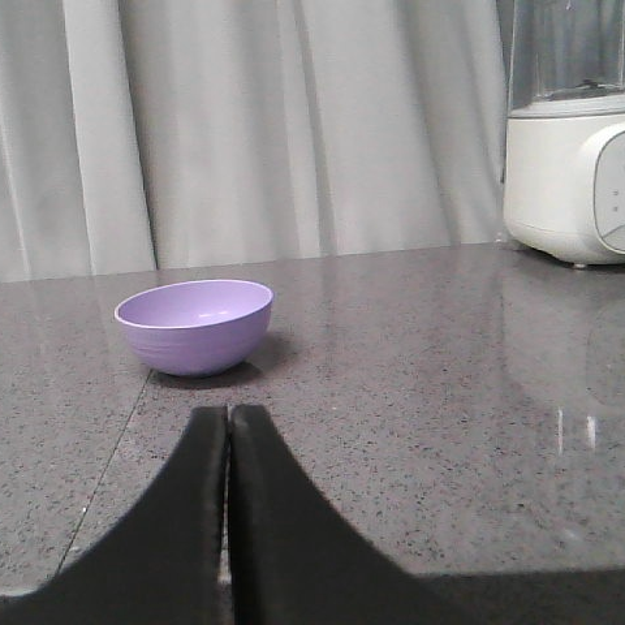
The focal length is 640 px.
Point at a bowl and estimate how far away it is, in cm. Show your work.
Location: (195, 328)
Opposite edges: (123, 328), (266, 328)
Span in pixels = 266 - 123 = 143 px
Real span ≈ 11.3 cm
Distance from the camera = focal length · real span / span in pixels = 640 · 11.3 / 143 = 50.6 cm
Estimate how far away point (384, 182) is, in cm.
88.8
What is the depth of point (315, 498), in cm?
8.6
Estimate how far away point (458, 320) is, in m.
0.60
